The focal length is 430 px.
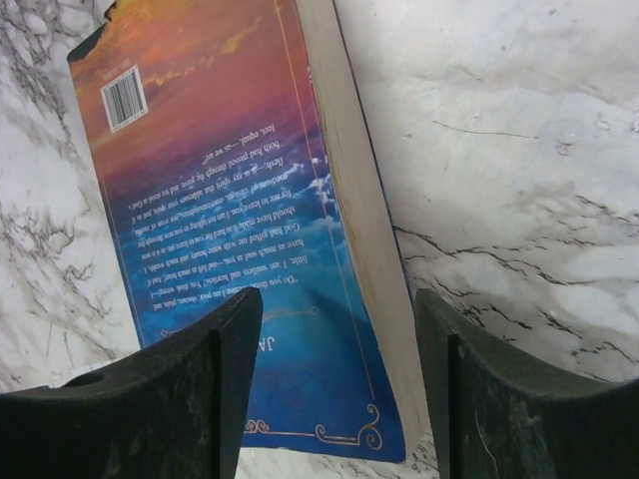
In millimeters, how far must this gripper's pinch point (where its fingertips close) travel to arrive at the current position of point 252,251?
47

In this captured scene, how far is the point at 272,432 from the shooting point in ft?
0.614

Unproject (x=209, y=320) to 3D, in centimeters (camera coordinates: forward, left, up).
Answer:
(11.2, 2.8, -2.1)

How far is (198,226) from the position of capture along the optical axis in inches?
7.74

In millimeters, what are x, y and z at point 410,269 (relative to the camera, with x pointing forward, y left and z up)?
(176, -38, -12)

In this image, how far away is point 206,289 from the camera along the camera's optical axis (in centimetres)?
19.9

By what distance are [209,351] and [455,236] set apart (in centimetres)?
10.6

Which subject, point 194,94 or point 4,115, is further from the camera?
point 4,115

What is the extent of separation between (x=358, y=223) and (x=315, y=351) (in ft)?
0.174

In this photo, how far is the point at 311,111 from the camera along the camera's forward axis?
0.492 feet

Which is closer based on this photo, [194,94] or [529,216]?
[529,216]

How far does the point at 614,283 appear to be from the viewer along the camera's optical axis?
138 millimetres

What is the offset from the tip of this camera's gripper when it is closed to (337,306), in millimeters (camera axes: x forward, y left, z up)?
(7, -1, -5)

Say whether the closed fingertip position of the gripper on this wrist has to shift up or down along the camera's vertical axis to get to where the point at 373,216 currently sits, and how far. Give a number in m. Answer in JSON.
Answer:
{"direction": "up", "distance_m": 0.028}

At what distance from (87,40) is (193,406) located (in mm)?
210

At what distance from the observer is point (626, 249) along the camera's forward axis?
0.135m

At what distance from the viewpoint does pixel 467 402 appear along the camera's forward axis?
0.256 ft

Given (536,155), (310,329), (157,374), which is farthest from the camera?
(310,329)

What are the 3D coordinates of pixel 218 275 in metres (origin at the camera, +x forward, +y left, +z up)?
(0.193, 0.044, -0.016)

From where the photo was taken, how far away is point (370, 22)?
0.173m

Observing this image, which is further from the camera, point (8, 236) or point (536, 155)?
point (8, 236)

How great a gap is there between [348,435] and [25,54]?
31.5 cm

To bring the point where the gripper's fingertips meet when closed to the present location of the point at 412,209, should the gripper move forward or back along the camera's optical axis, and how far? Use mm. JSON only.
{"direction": "forward", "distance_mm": 23}

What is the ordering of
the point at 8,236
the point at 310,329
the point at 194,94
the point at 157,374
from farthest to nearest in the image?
the point at 8,236 → the point at 194,94 → the point at 310,329 → the point at 157,374

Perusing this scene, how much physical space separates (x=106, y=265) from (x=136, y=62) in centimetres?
13.4

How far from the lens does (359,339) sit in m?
0.152

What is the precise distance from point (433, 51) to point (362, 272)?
0.290 ft
